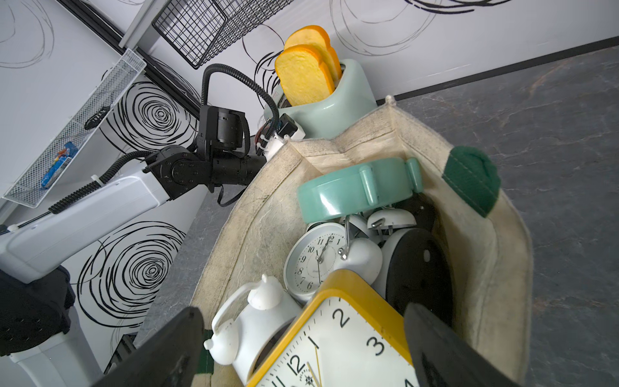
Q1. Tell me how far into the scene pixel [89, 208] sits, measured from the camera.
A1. Approx. 27.8 cm

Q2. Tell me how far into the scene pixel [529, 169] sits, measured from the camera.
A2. Approx. 30.6 cm

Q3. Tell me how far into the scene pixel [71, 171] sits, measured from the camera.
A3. Approx. 59.4 cm

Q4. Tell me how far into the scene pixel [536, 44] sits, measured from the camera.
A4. Approx. 37.7 cm

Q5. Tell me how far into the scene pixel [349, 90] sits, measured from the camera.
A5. Approx. 36.4 cm

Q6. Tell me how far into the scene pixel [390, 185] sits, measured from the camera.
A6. Approx. 19.1 cm

